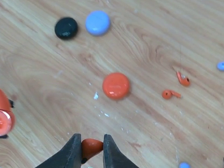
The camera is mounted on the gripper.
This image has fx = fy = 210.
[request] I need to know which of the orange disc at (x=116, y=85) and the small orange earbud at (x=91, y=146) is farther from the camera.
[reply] the orange disc
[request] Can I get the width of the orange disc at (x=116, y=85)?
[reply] 4.9 cm
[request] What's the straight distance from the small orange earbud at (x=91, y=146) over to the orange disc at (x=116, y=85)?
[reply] 23.8 cm
